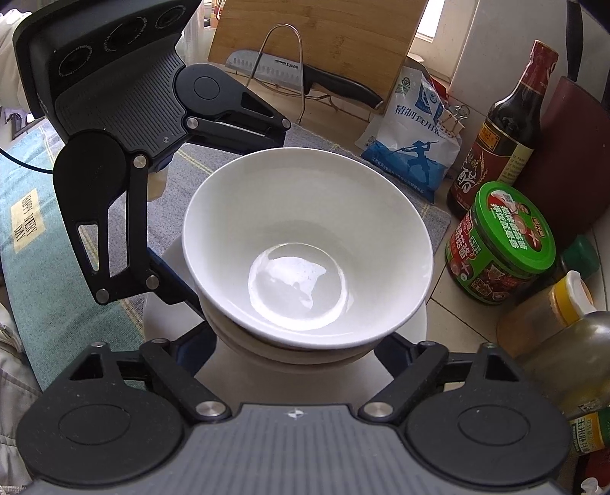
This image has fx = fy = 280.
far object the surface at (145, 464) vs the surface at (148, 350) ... the surface at (148, 350)
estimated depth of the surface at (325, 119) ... 40.6 cm
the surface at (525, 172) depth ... 22.3 cm
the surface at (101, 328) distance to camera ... 18.2 cm
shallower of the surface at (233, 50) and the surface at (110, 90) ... the surface at (110, 90)
